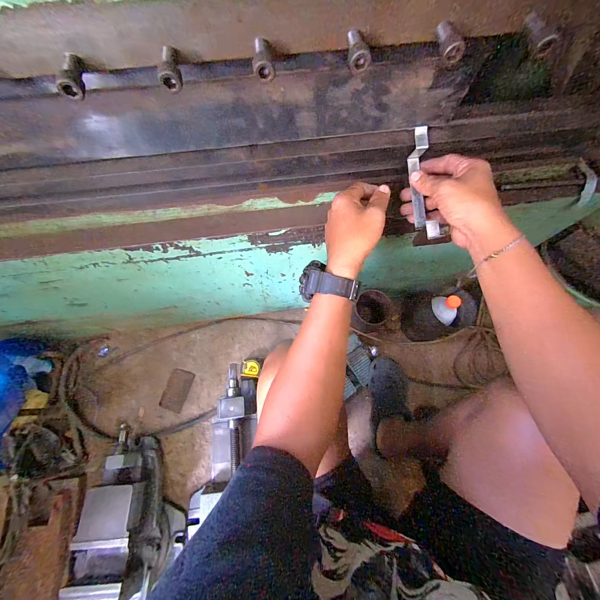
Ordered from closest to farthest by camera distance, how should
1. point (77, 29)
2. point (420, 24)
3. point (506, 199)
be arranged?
1. point (77, 29)
2. point (420, 24)
3. point (506, 199)

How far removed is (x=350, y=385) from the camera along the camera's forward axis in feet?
2.674

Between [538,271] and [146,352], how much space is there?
3.324 ft

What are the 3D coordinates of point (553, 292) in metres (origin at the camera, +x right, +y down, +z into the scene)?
(0.251, -0.007, 0.267)

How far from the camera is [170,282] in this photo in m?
0.583

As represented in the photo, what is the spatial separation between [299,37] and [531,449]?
0.547 m

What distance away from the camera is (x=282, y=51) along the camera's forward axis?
250 millimetres

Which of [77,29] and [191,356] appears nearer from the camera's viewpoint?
[77,29]

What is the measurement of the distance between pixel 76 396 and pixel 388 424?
0.938 metres

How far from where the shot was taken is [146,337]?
94.3 cm

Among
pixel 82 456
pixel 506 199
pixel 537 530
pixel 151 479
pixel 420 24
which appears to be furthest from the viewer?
pixel 82 456

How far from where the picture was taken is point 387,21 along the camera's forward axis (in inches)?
8.92

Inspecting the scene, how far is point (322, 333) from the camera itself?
0.317 m

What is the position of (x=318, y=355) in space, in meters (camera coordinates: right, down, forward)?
(0.021, 0.065, 0.314)

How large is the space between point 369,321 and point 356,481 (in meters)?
0.513

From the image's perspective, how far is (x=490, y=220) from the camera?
295 mm

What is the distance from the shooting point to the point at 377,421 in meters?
0.761

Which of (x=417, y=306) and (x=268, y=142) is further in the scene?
(x=417, y=306)

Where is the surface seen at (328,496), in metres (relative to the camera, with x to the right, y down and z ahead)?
(0.039, 0.269, 0.369)

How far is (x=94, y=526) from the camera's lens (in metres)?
0.603

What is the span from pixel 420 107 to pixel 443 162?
78mm

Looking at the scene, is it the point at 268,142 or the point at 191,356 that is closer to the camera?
the point at 268,142

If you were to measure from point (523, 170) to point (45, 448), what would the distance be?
4.300 ft
